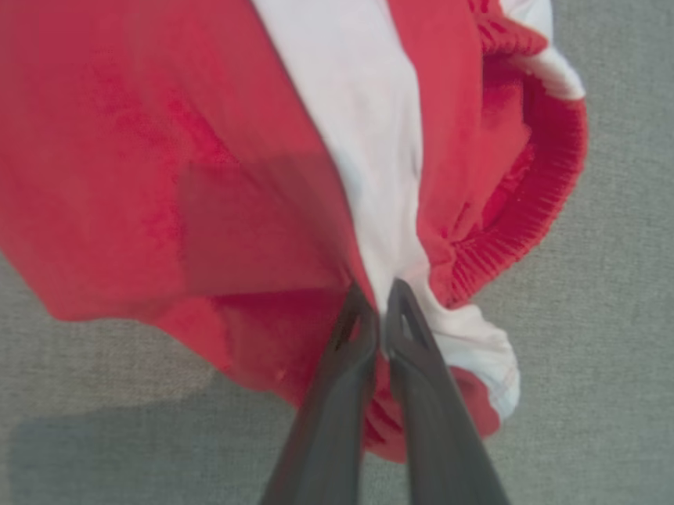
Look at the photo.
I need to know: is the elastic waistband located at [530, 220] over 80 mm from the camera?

yes

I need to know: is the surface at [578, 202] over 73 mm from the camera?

yes

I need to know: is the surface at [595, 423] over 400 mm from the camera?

no

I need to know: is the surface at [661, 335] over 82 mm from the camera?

yes

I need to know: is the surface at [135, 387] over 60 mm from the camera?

yes

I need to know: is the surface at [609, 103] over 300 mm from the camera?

no

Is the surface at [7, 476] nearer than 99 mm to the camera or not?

no

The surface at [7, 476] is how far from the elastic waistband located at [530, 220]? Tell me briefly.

Somewhere around 175 mm.

